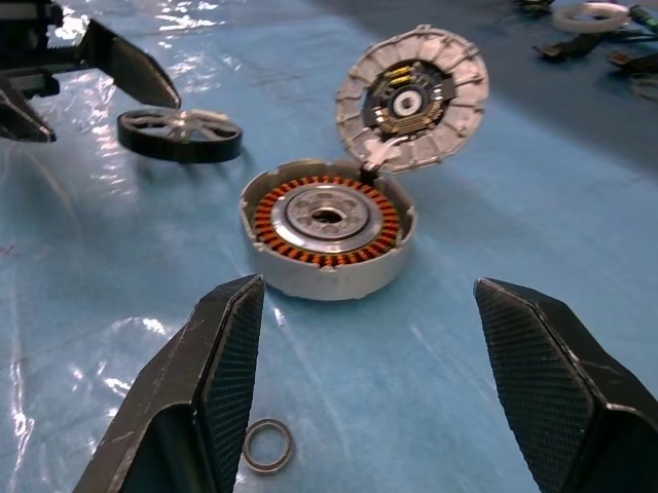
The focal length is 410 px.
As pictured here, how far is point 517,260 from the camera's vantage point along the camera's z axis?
0.238m

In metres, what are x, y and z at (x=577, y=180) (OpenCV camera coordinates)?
(0.190, -0.052, 0.303)

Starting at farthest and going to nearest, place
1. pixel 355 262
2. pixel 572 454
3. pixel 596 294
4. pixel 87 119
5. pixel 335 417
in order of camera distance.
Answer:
pixel 87 119
pixel 596 294
pixel 355 262
pixel 335 417
pixel 572 454

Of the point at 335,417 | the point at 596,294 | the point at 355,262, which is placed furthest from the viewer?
the point at 596,294

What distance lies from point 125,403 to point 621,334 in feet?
0.758

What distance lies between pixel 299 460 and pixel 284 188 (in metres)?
0.140

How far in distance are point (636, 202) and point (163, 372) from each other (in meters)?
0.337

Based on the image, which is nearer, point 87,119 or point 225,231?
point 225,231

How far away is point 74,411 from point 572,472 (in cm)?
17.1

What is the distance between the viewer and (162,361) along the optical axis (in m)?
0.069

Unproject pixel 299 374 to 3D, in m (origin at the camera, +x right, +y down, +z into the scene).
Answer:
(-0.010, 0.055, 0.179)

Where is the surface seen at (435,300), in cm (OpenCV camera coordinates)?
(5.9, 2.7, 21.4)

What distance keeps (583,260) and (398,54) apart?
6.49 inches

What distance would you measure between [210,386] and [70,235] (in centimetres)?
21.2

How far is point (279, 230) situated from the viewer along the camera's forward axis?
205mm

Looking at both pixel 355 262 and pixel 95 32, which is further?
pixel 95 32

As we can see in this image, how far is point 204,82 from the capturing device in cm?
39.0

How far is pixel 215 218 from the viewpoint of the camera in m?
0.250

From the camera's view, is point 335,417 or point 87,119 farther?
point 87,119

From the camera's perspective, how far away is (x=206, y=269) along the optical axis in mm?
219

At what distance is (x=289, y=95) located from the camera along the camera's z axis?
1.245 ft

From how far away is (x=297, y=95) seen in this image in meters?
0.380

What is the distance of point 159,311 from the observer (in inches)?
7.77
